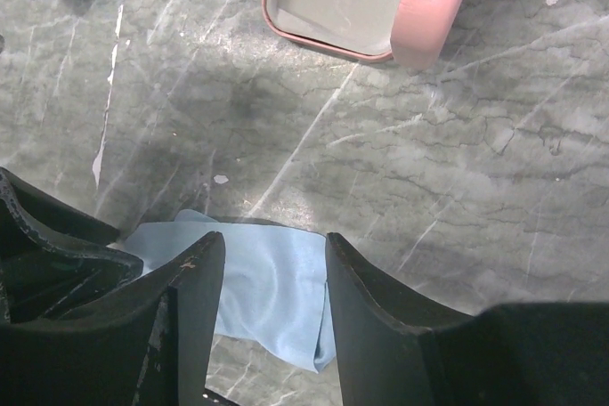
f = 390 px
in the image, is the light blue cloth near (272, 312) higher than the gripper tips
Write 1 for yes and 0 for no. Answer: 0.
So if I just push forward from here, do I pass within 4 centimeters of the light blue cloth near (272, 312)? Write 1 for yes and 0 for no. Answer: 0
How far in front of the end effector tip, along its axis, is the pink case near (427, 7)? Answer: For the fingertips to be even with the pink case near (427, 7), the arm must advance 0.017 meters.
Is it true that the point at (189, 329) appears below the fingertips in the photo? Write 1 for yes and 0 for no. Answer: 1.
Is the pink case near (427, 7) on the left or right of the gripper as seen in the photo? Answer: The pink case near (427, 7) is positioned to the gripper's right.
